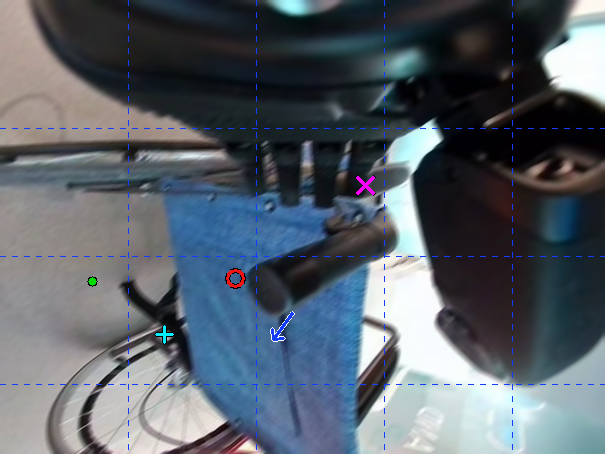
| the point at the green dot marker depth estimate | 722 mm. |
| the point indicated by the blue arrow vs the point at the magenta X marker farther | The point indicated by the blue arrow. |
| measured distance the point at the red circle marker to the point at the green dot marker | 551 mm. |
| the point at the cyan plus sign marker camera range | 873 mm. |
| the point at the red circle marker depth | 407 mm. |
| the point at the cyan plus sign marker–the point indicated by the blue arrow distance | 654 mm. |
